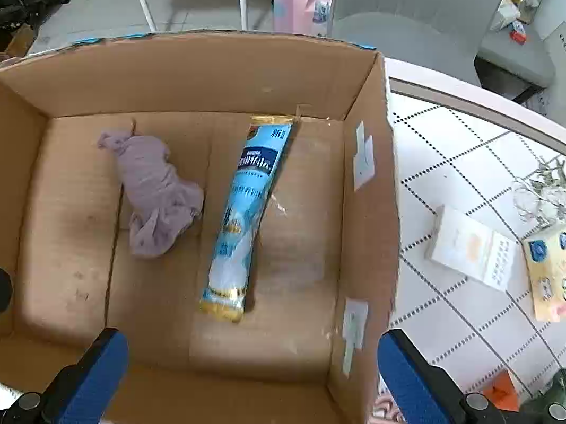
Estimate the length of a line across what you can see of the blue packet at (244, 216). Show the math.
True size ≈ 17.3 cm
Edge pixels: (219, 316), (271, 116)
Size in the image = √((271 − 219)² + (316 − 116)²) = 207 px
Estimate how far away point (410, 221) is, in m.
0.28
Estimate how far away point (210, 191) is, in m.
0.28
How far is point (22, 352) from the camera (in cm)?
22.7
